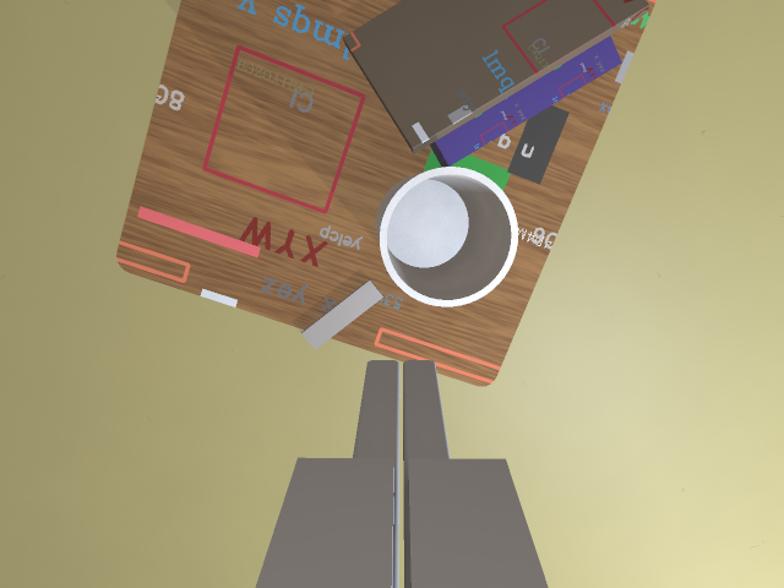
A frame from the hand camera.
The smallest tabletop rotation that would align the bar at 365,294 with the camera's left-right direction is 38 deg.
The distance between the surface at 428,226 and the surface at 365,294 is 6.3 centimetres.
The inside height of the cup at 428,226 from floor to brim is 9.4 centimetres.
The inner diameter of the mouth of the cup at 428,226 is 6.1 centimetres.
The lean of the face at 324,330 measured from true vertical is 90 deg.
